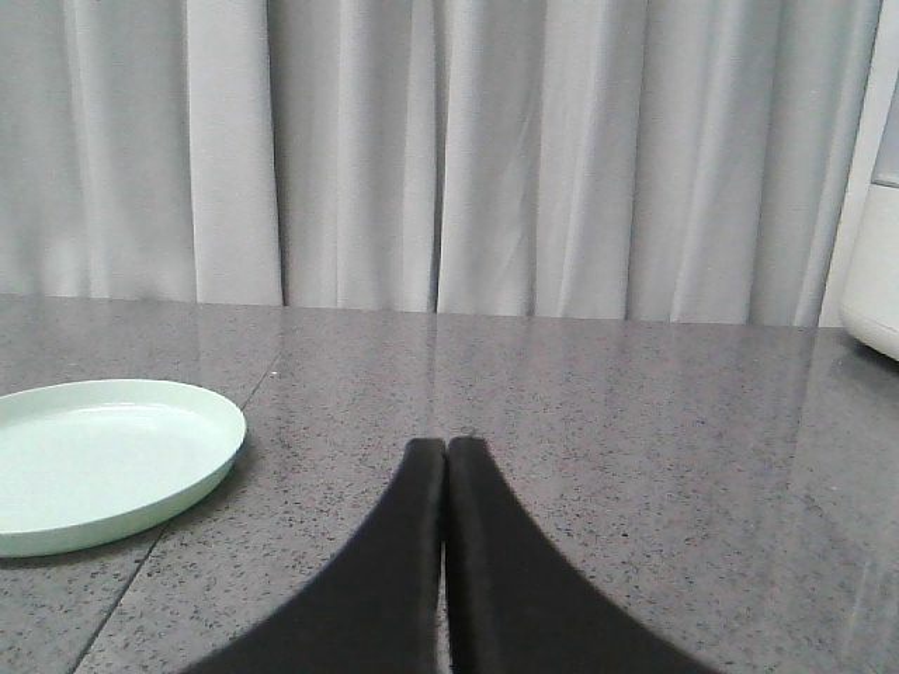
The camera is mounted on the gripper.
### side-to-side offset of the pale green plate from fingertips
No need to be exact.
left by 20 centimetres

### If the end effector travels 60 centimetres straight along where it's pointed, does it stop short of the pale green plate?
no

